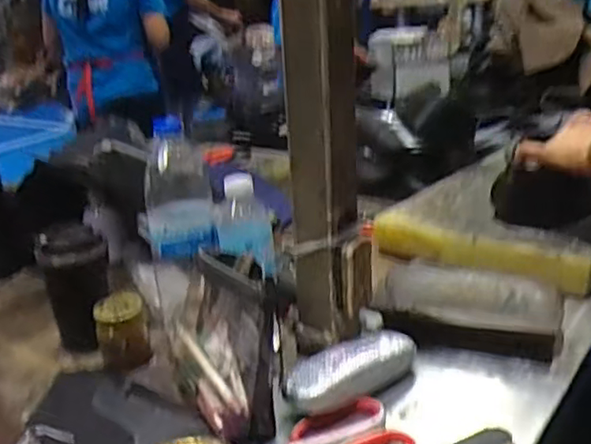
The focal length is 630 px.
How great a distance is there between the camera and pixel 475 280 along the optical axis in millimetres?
741

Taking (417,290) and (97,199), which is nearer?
(417,290)

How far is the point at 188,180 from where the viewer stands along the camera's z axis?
72.1 cm

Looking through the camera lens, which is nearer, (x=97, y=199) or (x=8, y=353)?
(x=8, y=353)

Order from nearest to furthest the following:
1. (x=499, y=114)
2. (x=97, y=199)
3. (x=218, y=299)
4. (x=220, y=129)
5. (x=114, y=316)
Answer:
(x=218, y=299), (x=114, y=316), (x=97, y=199), (x=499, y=114), (x=220, y=129)

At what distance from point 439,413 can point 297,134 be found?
0.974 ft

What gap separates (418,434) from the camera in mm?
575

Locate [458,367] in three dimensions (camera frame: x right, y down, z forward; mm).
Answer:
(171, 154, 676)

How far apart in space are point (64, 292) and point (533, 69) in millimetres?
1222

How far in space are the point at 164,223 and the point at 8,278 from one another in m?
0.438

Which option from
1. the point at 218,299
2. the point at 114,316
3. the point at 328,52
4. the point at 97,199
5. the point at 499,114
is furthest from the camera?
the point at 499,114

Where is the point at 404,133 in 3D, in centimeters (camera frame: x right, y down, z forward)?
(19.7, -15.9, 115.2)

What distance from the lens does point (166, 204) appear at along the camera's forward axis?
711mm

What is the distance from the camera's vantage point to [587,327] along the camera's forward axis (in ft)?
2.304

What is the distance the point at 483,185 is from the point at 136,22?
1.498m

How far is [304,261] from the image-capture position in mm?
679

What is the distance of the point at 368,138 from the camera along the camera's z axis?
120.2cm

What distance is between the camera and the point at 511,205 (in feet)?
2.871

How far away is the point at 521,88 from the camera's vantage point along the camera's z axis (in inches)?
60.85

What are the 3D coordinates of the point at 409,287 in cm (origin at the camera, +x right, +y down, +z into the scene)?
(13.2, 7.6, 73.9)

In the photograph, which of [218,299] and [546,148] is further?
[546,148]

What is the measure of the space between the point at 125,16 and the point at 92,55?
202mm

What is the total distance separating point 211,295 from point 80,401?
170mm
